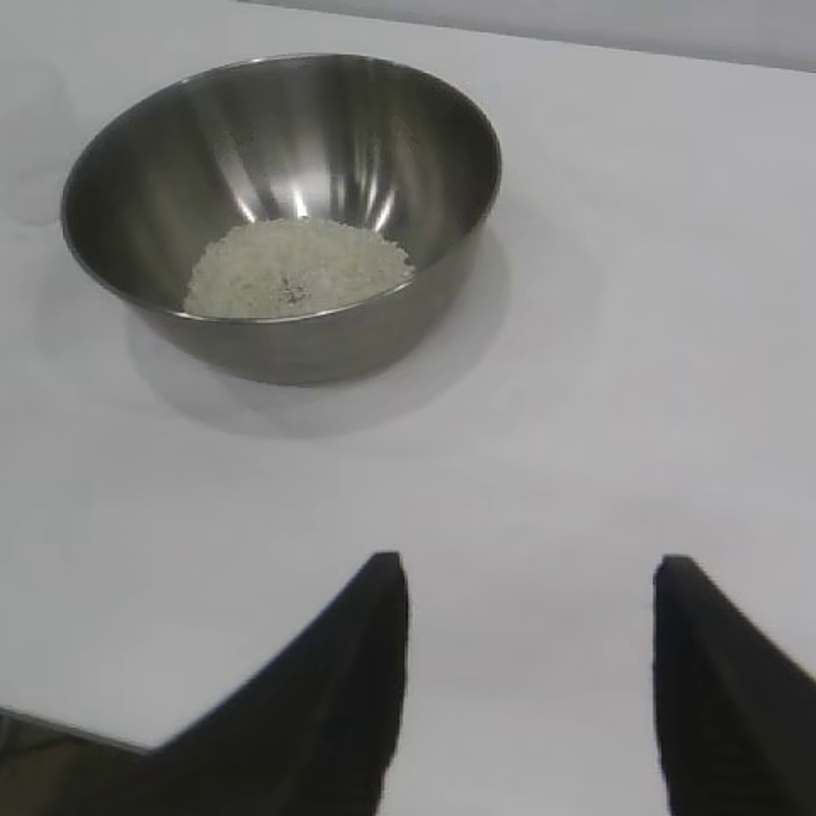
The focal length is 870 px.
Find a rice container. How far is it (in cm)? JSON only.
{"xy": [283, 204], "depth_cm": 39.6}
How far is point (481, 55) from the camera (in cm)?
50.0
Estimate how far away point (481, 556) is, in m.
0.289
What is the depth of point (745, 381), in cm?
33.8
